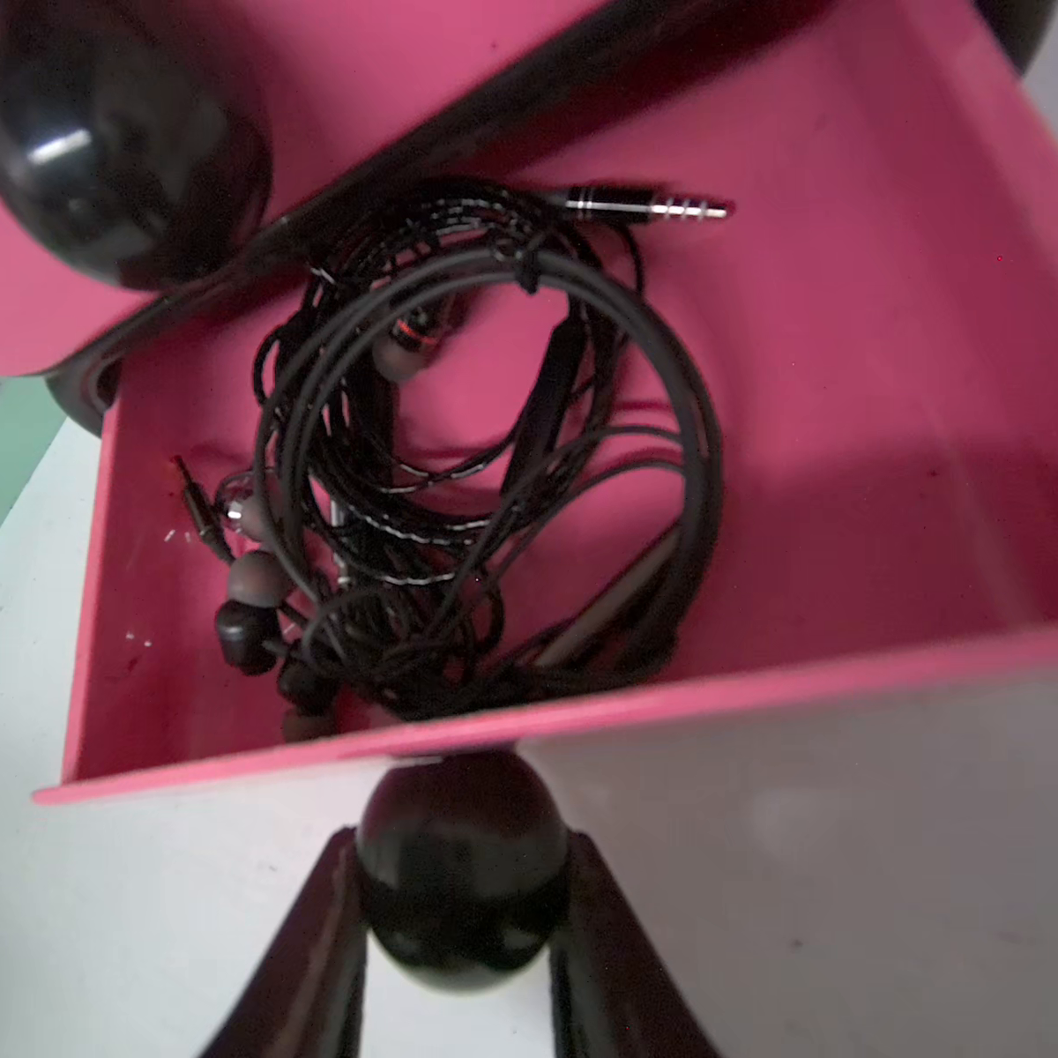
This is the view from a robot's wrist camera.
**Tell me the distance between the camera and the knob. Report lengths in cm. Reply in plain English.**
The camera is separated from the knob by 7.7 cm.

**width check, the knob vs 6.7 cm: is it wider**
No.

